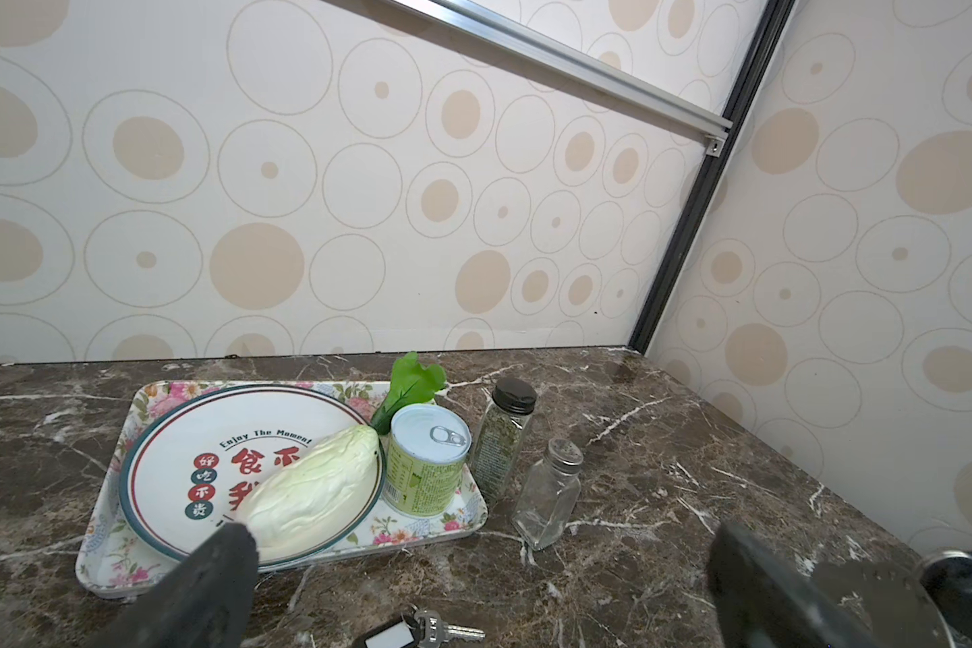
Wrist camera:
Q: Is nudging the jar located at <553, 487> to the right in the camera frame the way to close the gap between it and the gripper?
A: no
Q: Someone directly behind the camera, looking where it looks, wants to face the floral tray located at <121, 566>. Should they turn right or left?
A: left
